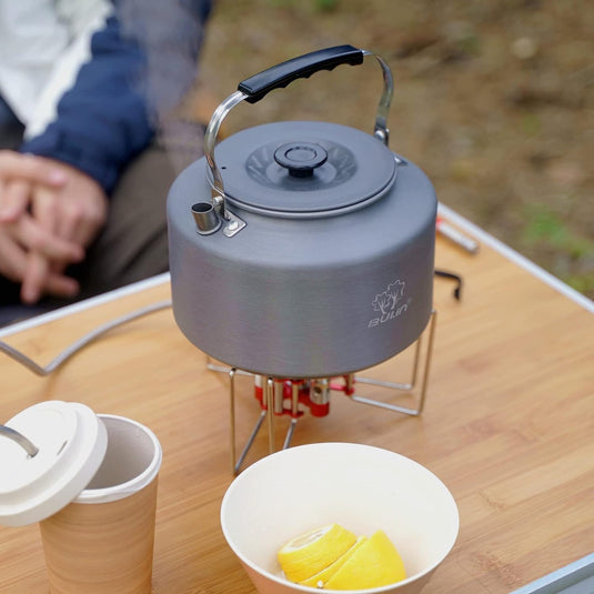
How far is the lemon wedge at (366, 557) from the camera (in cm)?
65.4
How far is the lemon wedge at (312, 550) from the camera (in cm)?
67.5
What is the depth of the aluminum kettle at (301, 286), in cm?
73.0
